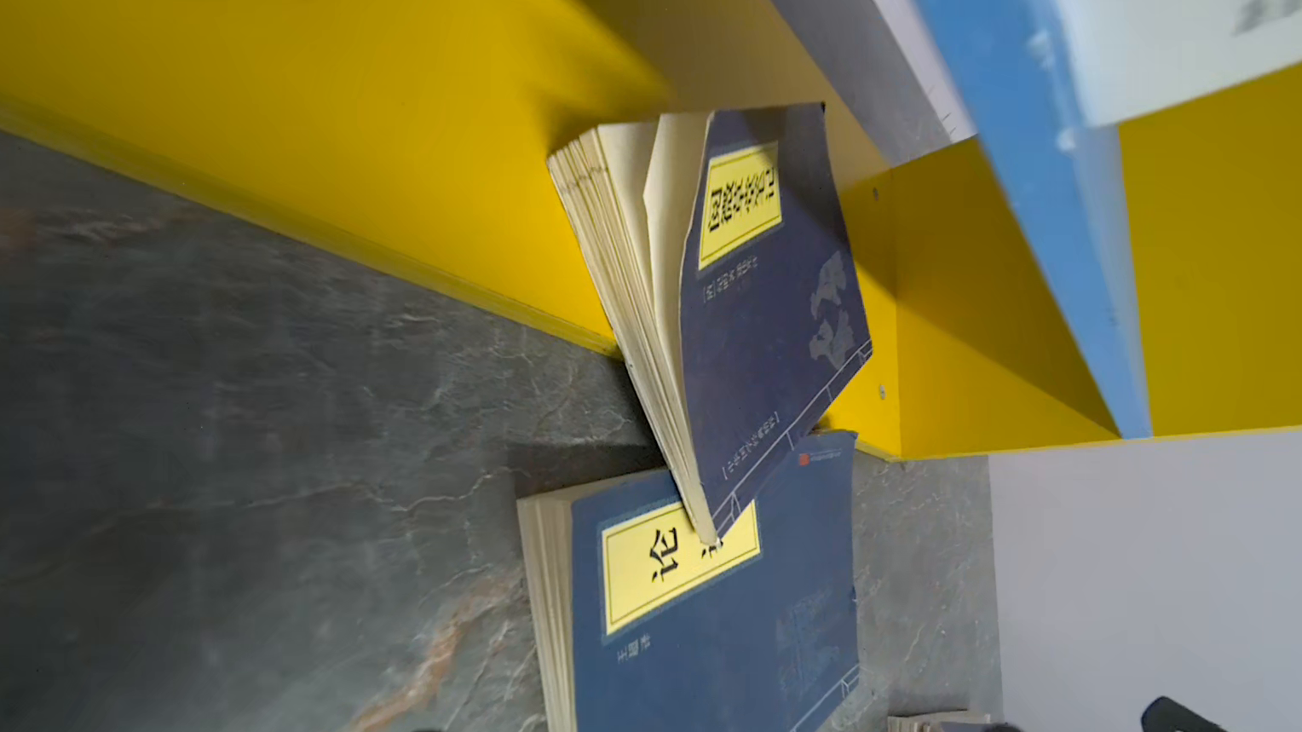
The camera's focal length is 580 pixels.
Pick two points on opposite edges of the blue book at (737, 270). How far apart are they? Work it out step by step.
Actual size ≈ 13.6 cm
Opposite edges: (676, 114), (804, 438)
Size in pixels = √((804 − 676)² + (438 − 114)²) = 348 px
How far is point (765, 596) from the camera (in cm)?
24.8
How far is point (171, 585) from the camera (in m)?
0.110
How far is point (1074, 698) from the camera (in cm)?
60.1
